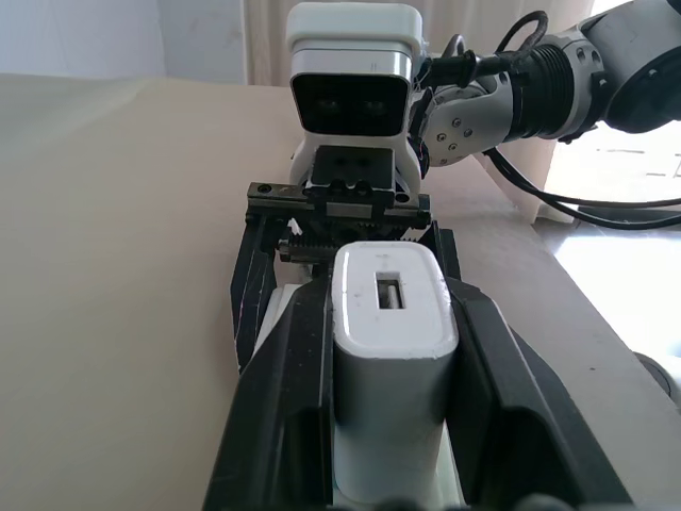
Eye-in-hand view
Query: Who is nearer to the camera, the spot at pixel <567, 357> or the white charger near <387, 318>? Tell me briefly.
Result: Closer: the white charger near <387, 318>
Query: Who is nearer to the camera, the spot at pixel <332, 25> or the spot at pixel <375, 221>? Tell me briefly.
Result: Closer: the spot at pixel <332, 25>
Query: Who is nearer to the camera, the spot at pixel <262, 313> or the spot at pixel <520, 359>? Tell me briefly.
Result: Closer: the spot at pixel <520, 359>
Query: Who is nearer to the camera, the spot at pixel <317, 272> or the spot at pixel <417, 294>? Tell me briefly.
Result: Closer: the spot at pixel <417, 294>
